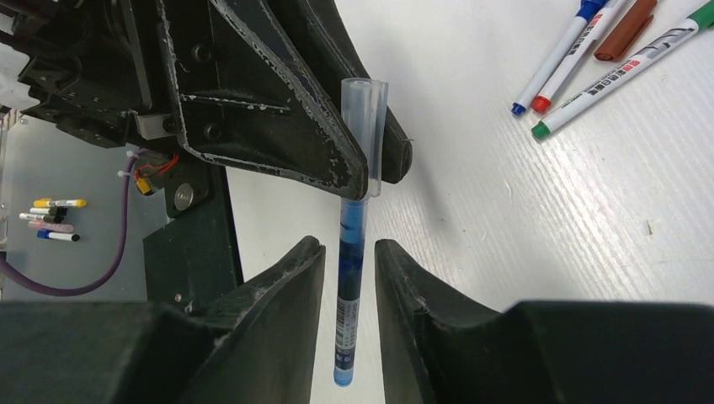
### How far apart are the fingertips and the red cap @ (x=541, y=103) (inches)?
6.7

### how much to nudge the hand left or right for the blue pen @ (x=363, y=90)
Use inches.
0.2 right

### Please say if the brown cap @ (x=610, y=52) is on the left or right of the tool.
right

